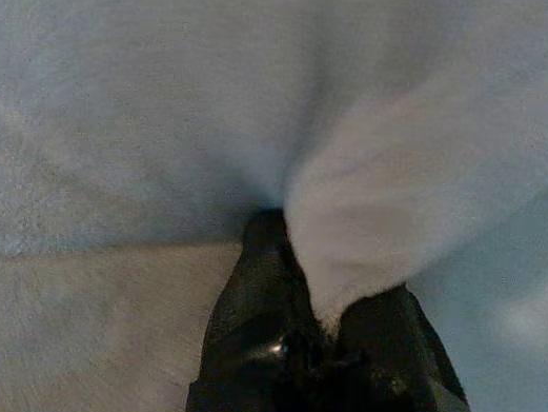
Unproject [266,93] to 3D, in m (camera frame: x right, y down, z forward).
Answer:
(-0.001, -0.019, 0.072)

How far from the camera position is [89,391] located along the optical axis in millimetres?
82

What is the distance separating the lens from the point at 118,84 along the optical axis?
0.239 feet

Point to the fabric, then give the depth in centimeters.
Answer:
(359, 231), 6.7 centimeters

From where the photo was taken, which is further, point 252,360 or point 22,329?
point 22,329

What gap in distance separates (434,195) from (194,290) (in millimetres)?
49

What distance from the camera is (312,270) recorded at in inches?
2.67

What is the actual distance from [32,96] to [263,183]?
0.140ft

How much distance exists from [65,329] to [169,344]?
0.020m

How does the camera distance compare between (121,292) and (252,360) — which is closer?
(252,360)

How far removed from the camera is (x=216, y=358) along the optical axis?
0.204ft

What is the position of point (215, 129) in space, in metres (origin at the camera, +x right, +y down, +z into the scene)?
(-0.010, -0.014, 0.076)

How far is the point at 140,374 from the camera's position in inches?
3.34

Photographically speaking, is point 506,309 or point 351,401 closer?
point 351,401

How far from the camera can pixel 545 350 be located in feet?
0.321

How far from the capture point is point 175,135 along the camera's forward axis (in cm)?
7.7

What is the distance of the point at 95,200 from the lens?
80 mm
